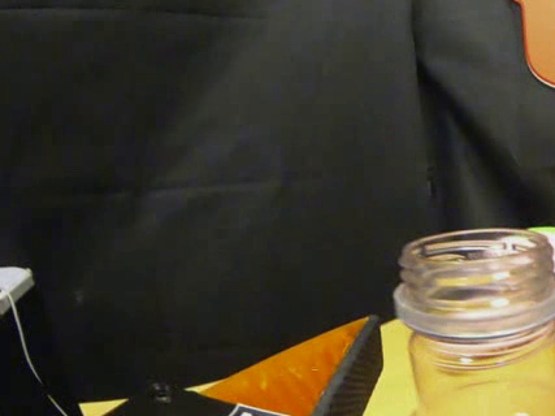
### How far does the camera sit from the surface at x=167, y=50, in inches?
28.8 in

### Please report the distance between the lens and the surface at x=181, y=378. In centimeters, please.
77.5 cm

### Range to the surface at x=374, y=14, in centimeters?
83.4 cm

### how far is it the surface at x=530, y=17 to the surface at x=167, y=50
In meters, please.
0.730 m

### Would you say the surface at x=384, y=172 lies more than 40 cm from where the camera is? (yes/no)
yes

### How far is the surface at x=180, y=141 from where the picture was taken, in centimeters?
76.2 cm

